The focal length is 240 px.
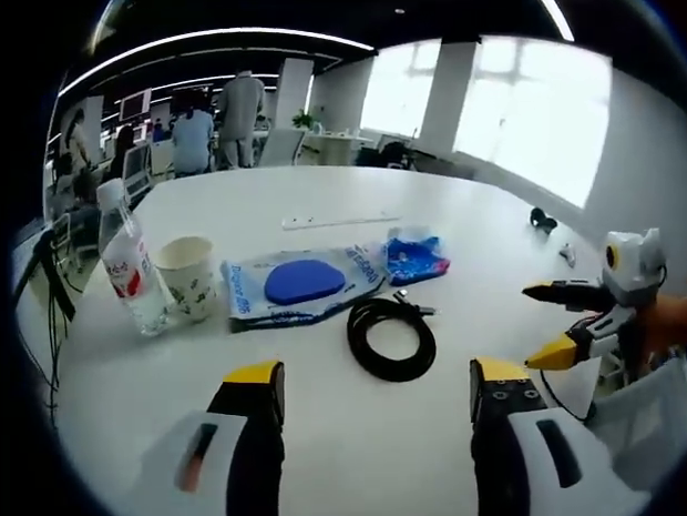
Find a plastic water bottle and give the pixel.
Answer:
(127, 258)

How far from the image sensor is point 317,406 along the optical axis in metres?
0.181

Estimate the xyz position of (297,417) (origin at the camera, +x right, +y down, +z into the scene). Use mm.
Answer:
(-44, 138, 169)

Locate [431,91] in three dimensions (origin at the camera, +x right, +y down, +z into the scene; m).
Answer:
(1.171, -2.385, 2.545)

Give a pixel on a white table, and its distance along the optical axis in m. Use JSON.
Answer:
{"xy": [325, 213], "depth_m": 0.547}

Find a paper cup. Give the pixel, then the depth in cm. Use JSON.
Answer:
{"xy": [190, 293], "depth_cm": 21.4}

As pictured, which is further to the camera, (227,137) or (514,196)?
(227,137)

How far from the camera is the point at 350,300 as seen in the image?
0.964ft

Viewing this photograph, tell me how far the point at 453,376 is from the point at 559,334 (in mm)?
259

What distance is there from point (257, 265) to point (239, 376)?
9.84 inches

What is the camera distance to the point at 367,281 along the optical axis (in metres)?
0.328

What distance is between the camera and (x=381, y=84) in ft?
11.118

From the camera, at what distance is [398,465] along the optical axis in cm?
13.4

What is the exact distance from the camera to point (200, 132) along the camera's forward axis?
1749 millimetres

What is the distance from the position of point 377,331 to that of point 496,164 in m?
2.732

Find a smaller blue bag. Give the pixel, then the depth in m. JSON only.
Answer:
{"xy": [413, 258], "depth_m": 0.392}

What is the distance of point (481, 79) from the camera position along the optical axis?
1.875 m

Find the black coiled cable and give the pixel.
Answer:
[391,341]

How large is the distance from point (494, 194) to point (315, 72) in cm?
602.0

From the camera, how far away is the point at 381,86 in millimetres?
3397

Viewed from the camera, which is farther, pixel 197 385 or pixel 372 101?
pixel 372 101

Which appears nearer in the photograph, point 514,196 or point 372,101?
point 514,196
